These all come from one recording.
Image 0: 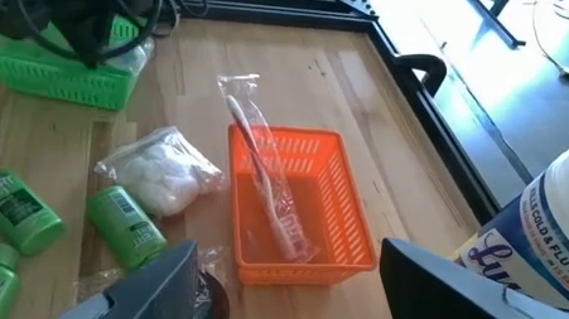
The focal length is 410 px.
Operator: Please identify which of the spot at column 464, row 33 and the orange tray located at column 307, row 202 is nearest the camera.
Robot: The orange tray located at column 307, row 202
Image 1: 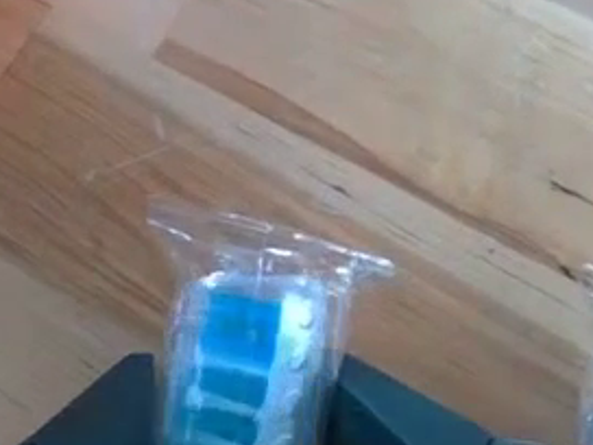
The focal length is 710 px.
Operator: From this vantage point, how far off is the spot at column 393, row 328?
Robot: About 112 millimeters
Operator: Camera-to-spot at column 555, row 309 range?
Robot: About 116 millimeters
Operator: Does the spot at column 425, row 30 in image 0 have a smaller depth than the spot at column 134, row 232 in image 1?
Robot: No
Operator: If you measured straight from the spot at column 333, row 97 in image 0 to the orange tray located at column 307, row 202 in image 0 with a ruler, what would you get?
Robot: About 187 millimeters
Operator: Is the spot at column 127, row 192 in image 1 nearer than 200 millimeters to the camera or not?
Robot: Yes
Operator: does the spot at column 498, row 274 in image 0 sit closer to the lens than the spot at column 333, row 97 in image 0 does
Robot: Yes
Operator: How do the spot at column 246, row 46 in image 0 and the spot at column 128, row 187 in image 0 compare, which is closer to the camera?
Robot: The spot at column 128, row 187 in image 0
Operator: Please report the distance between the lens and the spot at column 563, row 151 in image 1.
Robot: About 124 millimeters
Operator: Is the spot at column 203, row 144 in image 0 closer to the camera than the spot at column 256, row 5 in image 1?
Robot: No
